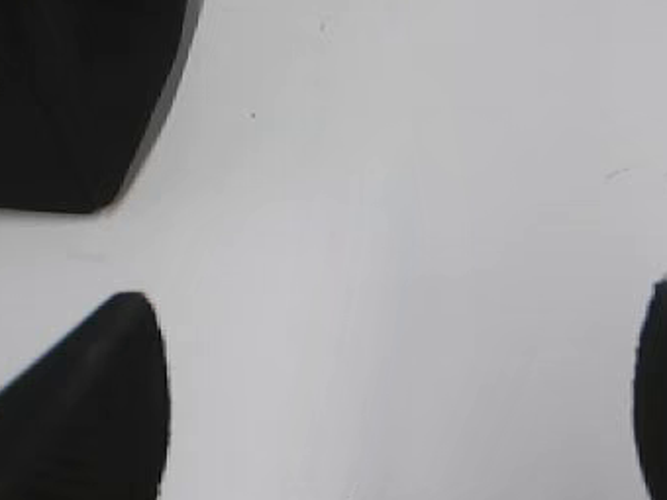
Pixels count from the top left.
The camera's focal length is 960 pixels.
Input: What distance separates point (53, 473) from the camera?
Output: 9.0 cm
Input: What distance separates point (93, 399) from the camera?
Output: 9.8 cm
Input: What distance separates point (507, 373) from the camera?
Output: 34.6 cm
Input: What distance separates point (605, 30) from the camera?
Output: 41.3 cm
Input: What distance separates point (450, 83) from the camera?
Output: 40.4 cm
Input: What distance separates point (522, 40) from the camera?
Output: 41.3 cm
